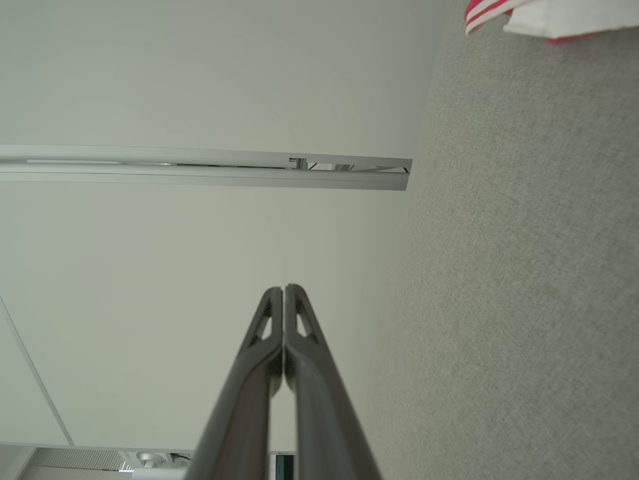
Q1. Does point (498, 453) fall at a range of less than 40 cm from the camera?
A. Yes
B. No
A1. A. Yes

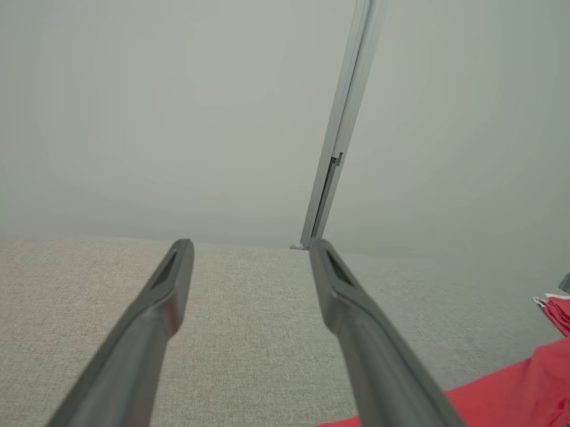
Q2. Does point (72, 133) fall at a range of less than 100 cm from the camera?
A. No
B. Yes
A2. B. Yes

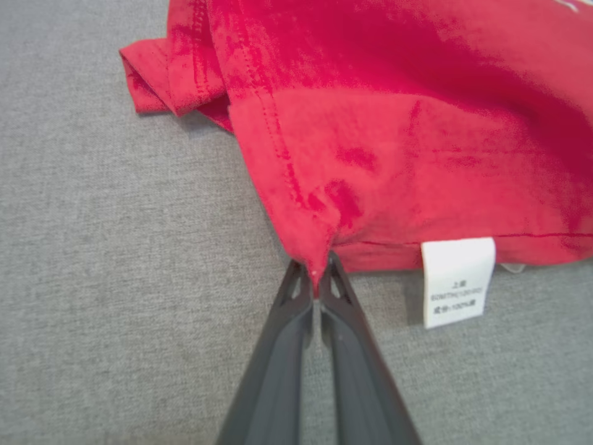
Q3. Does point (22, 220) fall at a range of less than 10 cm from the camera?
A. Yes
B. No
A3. B. No

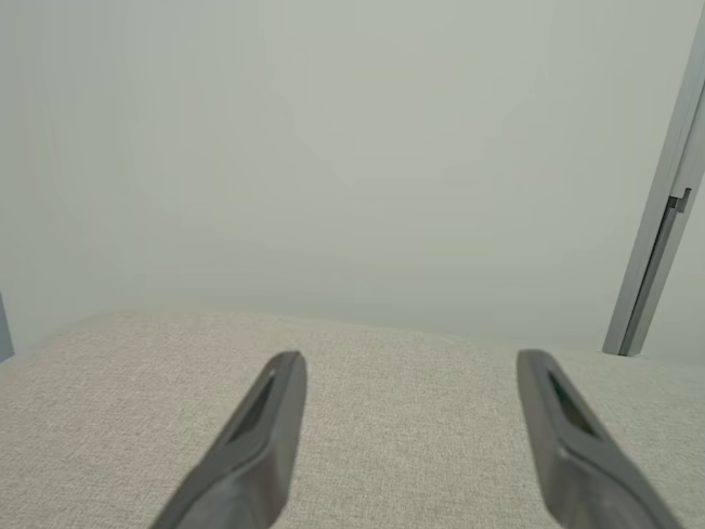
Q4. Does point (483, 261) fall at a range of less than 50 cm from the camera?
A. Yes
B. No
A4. B. No

